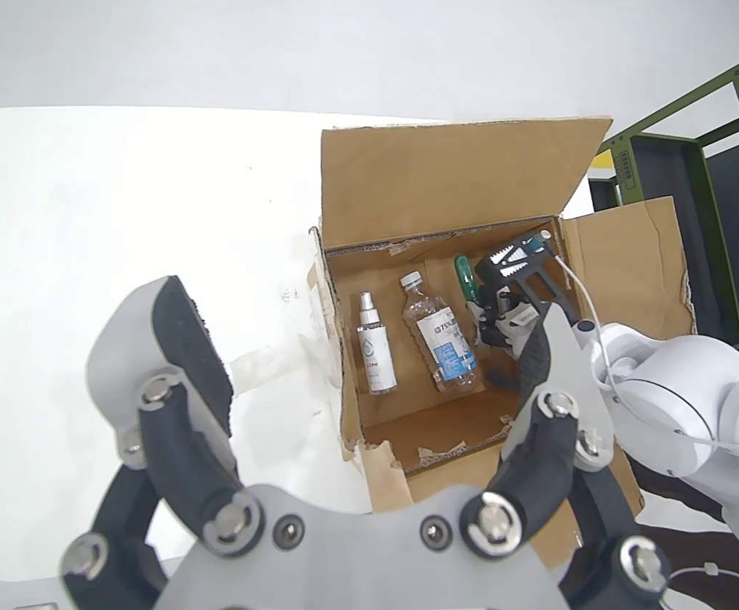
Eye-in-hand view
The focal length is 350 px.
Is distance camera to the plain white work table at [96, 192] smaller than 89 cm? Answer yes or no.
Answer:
yes
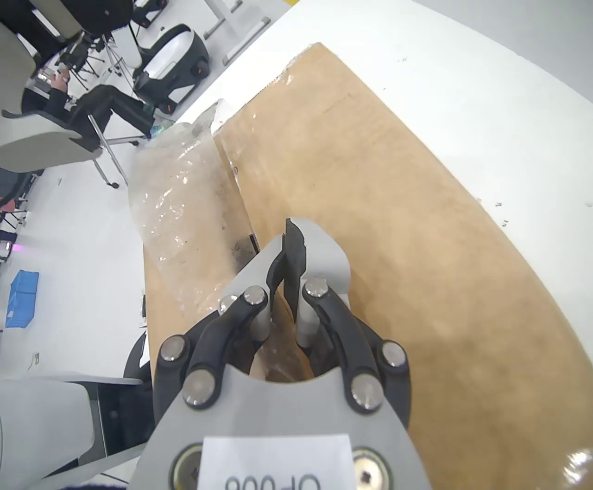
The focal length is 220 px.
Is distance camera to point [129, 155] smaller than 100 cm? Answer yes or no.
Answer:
no
